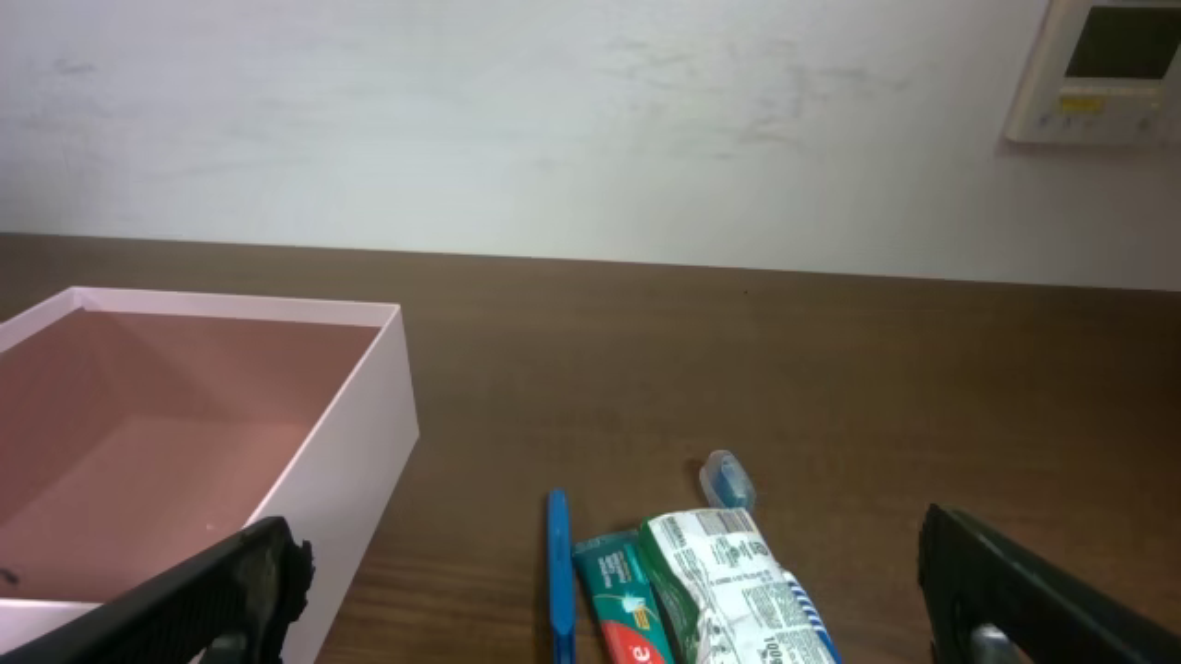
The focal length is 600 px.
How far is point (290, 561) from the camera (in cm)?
9.1
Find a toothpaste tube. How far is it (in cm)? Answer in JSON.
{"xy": [613, 578], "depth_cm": 27.2}
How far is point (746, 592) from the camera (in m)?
0.245
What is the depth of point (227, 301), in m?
0.336
